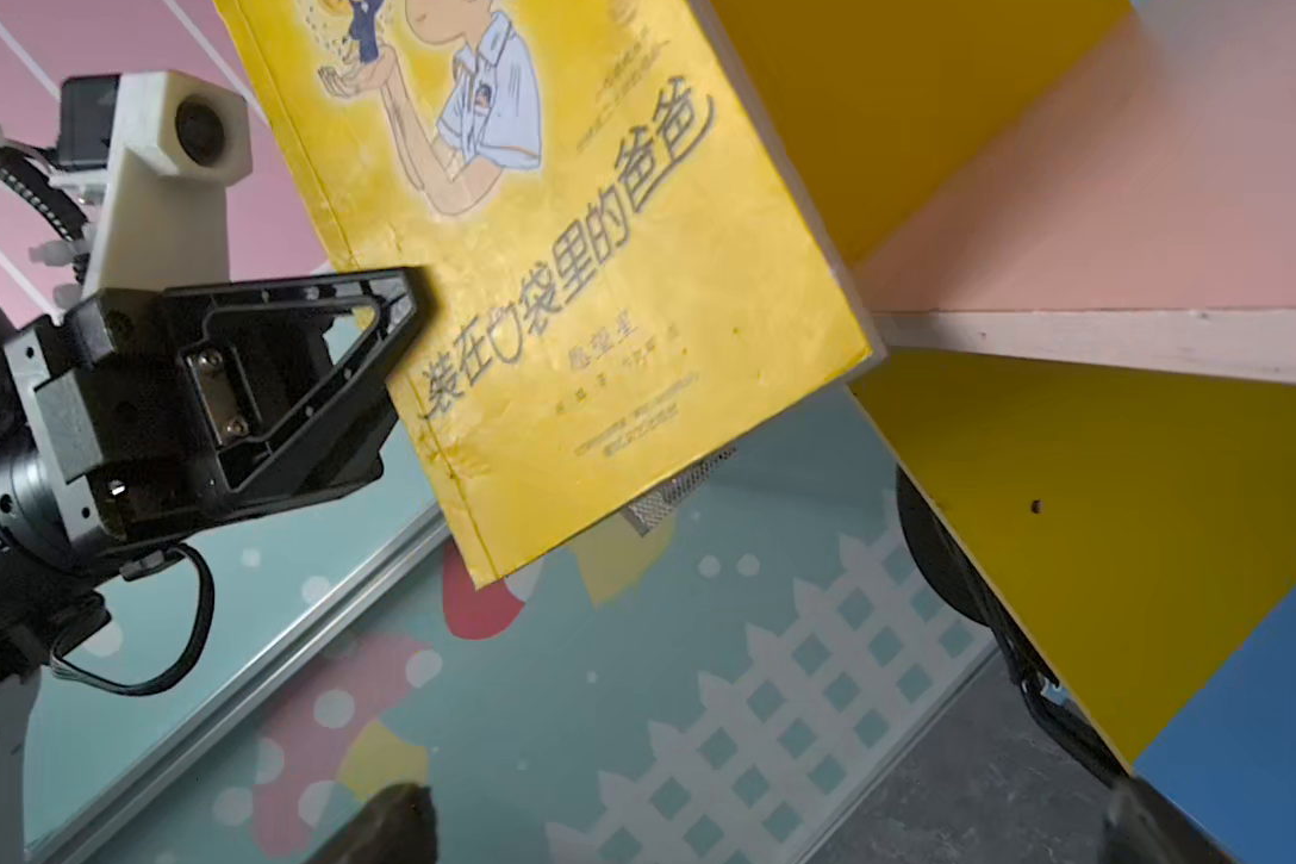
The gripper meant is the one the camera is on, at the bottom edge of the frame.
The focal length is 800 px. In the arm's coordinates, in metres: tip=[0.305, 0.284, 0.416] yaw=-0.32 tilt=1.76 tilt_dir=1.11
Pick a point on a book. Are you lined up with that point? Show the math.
Book: at (534, 193)
Spot straight below the gripper: (781, 860)
Error right in the picture ≈ -0.012 m
Error up in the picture ≈ 0.150 m
Picture right, in the arm's axes = (cos(yaw), sin(yaw)) = (cos(-0.32), sin(-0.32)) = (0.949, -0.315)
Picture up, in the arm's axes = (-sin(yaw), cos(yaw)) = (0.315, 0.949)
Move = error right · picture right + error up · picture up = -0.012 · (0.949, -0.315) + 0.150 · (0.315, 0.949) = (0.036, 0.146) m
Target = tip + move = (0.305, 0.284) + (0.036, 0.146) = (0.341, 0.430) m
Distance to move = √(0.036² + 0.146²) = 0.150 m
Lined up (within 0.02 m)? 0.150 ≥ 0.02, so no
